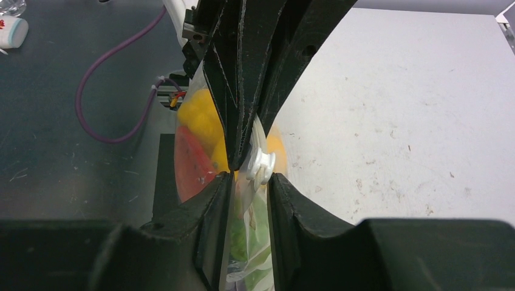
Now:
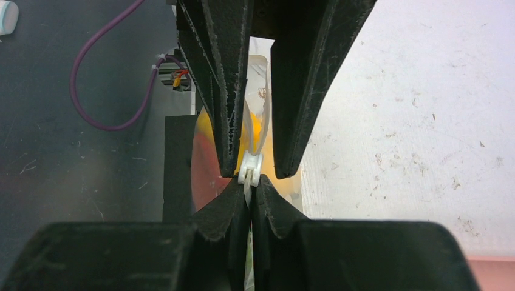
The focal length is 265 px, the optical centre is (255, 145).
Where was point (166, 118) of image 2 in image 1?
[161, 135]
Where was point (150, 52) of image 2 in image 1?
[151, 73]
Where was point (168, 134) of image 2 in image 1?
[162, 151]
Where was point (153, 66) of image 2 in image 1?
[153, 86]
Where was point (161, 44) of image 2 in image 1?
[162, 67]
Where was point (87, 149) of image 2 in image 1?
[81, 160]
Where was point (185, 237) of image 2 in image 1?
on the gripper
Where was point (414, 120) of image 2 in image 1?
[392, 150]
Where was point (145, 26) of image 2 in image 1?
[148, 50]
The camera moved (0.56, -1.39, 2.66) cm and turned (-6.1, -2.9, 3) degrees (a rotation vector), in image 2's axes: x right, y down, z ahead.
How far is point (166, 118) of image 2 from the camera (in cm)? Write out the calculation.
Same point in image 1: (161, 135)
Lens distortion: small
Corrected for the turn = (161, 135) rotated by (6.1, 2.9, -3) degrees = (174, 112)
Disparity in x = 174 − 166 = 8 px, too small to triangulate
Estimated depth ≈ 45.5 cm
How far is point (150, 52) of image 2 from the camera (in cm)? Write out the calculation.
Same point in image 1: (151, 73)
Lens distortion: small
Corrected for the turn = (151, 73) rotated by (6.1, 2.9, -3) degrees = (159, 49)
Disparity in x = 159 − 150 = 9 px, too small to triangulate
Estimated depth ≈ 50.2 cm
